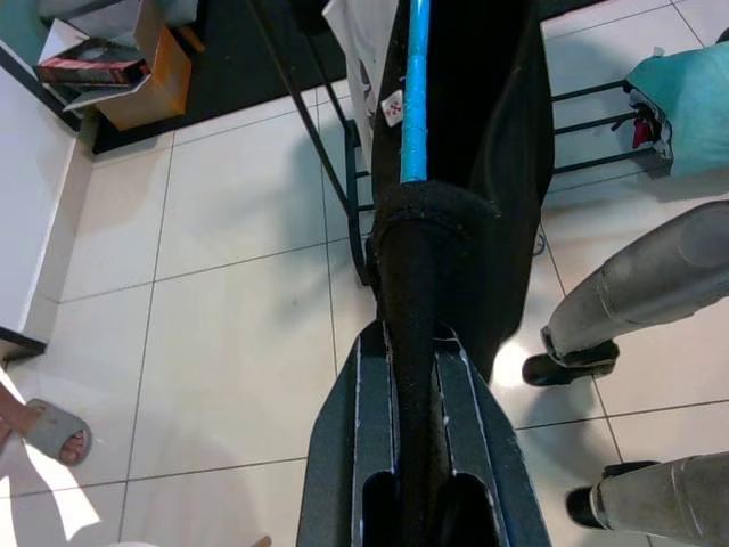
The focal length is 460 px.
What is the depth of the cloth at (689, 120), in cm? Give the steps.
Actual size ≈ 23.7 cm
Edge pixels: (676, 54), (700, 170)
Size in the image = √((700 - 676)² + (170 - 54)²) = 118 px
Depth = focal length · actual size / size in the image = 460 · 23.7 / 118 = 92.4 cm
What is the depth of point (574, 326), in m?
0.60
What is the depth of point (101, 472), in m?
1.03
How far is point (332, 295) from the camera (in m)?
1.12
